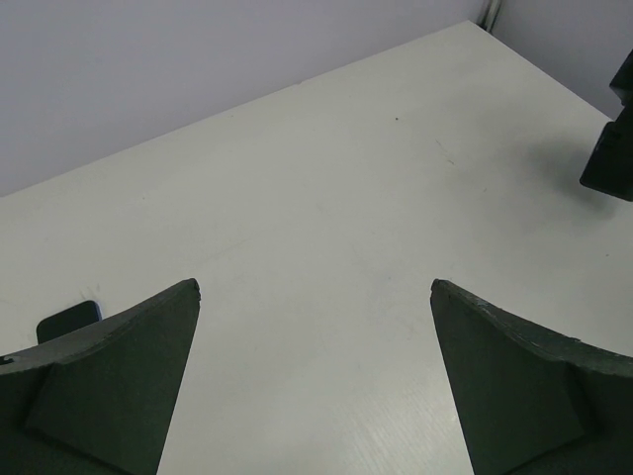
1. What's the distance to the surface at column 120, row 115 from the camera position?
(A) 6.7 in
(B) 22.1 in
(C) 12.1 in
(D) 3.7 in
(B) 22.1 in
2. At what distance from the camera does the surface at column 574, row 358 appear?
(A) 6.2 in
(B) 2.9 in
(B) 2.9 in
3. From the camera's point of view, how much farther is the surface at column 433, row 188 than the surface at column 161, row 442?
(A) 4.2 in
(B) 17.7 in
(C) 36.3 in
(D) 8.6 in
(B) 17.7 in
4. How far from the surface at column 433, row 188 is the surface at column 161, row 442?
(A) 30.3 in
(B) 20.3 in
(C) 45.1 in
(B) 20.3 in
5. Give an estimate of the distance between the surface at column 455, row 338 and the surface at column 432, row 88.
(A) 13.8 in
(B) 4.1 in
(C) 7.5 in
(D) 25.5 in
(D) 25.5 in
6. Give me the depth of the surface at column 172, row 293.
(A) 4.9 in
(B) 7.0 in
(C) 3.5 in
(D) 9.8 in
(A) 4.9 in
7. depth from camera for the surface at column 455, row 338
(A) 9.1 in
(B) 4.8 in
(B) 4.8 in
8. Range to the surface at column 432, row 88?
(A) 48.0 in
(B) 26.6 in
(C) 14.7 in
(B) 26.6 in
